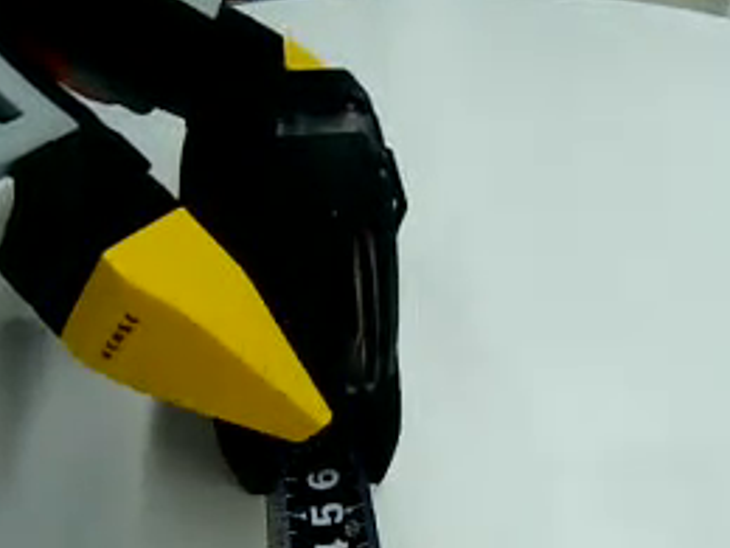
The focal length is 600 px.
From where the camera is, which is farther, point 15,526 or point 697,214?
point 697,214

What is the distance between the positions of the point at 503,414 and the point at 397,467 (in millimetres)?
35

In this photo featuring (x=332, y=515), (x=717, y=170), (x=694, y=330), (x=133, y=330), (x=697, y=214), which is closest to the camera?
(x=133, y=330)

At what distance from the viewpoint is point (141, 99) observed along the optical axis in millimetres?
153

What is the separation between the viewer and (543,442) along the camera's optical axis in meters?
0.155

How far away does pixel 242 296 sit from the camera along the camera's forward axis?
99 mm

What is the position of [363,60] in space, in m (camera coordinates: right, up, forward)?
(0.000, 0.127, 0.338)

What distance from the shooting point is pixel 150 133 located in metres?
0.286

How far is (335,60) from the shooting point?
1.115 ft

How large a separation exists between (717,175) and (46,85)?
0.929 ft

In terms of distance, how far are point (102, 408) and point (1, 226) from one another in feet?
0.316

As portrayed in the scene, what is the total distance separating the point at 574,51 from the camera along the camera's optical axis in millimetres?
359

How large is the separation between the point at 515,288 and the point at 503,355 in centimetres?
3.1

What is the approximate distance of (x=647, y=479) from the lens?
14.5 cm

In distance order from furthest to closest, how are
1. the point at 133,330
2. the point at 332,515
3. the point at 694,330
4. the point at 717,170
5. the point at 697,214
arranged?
1. the point at 717,170
2. the point at 697,214
3. the point at 694,330
4. the point at 332,515
5. the point at 133,330

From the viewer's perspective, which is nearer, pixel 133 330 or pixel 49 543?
pixel 133 330

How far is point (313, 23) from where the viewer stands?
393 millimetres

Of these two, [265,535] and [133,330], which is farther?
[265,535]

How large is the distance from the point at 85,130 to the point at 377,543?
103 mm

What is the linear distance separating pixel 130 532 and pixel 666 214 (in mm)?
232

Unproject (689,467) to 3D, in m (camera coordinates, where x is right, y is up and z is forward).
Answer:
(0.094, -0.052, 0.147)

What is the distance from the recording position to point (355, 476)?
0.134 meters

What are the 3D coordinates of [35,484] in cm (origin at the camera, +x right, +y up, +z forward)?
(-9.5, -5.8, 14.5)
